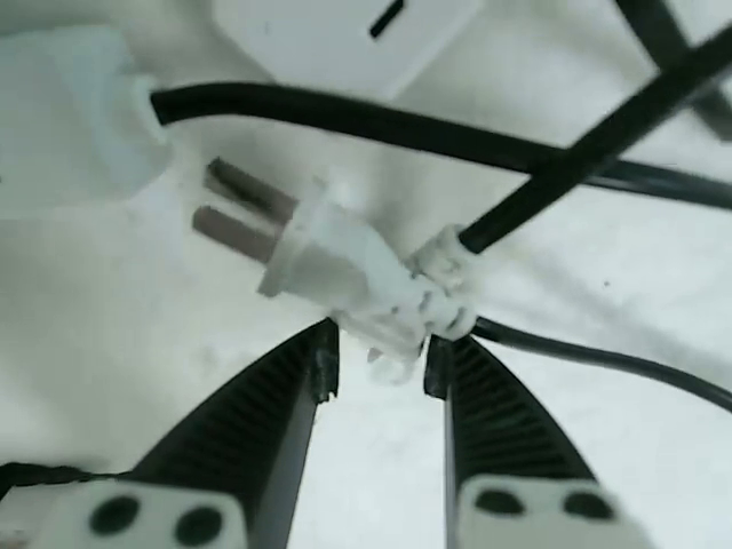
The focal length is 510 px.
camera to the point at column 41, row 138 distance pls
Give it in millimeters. Around 90 mm
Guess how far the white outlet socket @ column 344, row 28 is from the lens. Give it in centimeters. Around 7.6 cm
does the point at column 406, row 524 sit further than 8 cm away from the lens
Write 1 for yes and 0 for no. 1
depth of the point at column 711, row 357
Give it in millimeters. Around 125 mm
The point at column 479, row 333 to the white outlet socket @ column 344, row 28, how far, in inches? Around 2.9 in
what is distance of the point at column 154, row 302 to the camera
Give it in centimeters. Around 13.6 cm
